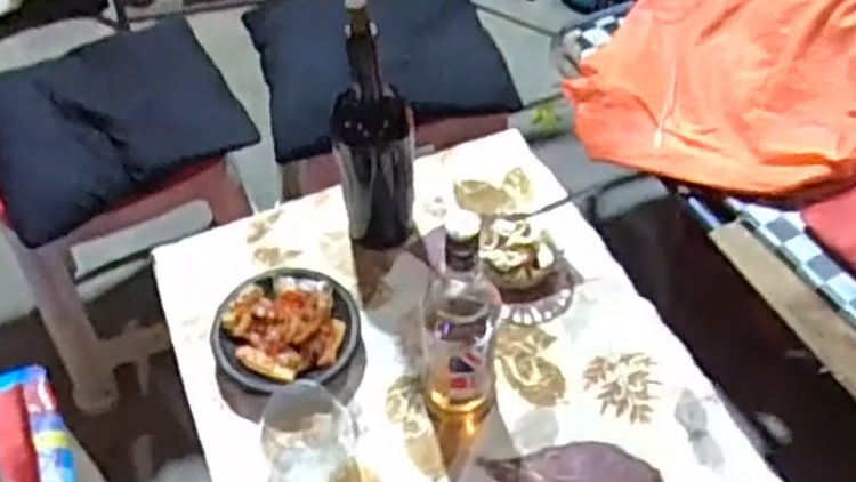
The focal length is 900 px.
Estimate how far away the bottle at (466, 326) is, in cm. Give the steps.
Endpoints: (463, 209), (460, 416)
True span ~ 19.3 cm
Span in the image = sqrt((463 - 460)**2 + (416 - 209)**2) = 207 px
Distance from the camera = focal length * true span / span in the image = 900 * 19.3 / 207 = 83.9 cm
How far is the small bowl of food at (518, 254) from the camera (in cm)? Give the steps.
Endpoints: (479, 254), (556, 254)
True span ~ 8.9 cm
Span in the image = 556 - 479 = 77 px
Distance from the camera = focal length * true span / span in the image = 900 * 8.9 / 77 = 104.0 cm
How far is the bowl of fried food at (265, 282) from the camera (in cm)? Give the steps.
Endpoints: (210, 331), (360, 331)
True span ~ 16.1 cm
Span in the image = 360 - 210 = 150 px
Distance from the camera = focal length * true span / span in the image = 900 * 16.1 / 150 = 96.6 cm
